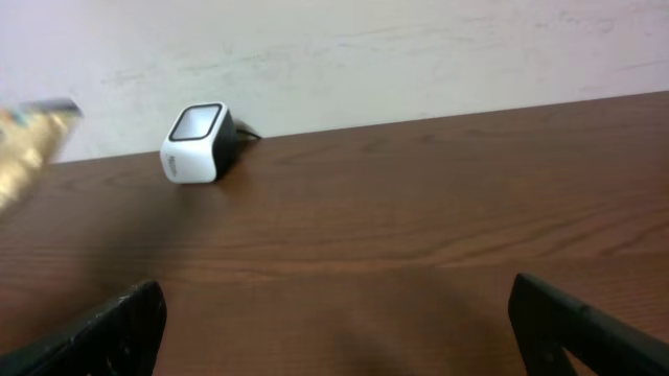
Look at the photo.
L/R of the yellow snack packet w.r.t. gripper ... Left.
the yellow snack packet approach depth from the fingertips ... 175mm.
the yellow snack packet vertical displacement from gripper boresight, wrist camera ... Up by 9mm.
